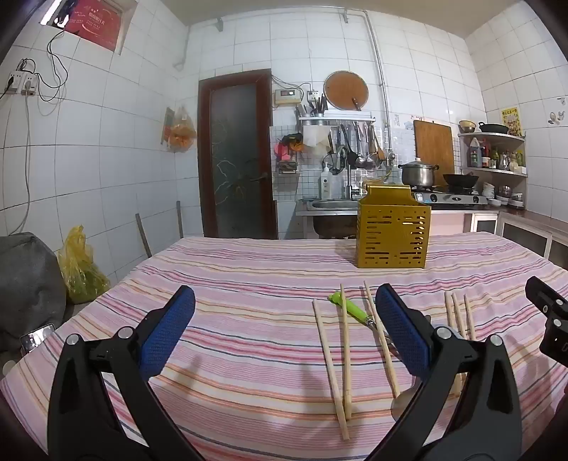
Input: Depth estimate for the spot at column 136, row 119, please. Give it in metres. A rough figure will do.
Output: 1.16 metres.
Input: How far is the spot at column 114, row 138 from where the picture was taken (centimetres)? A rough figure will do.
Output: 98 centimetres.
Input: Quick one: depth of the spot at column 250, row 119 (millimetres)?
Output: 1636 millimetres.
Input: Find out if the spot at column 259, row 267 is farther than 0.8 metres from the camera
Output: Nope.
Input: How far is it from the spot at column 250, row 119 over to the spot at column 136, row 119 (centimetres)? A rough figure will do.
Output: 91 centimetres.
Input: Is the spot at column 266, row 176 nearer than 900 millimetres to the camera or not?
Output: Nope.
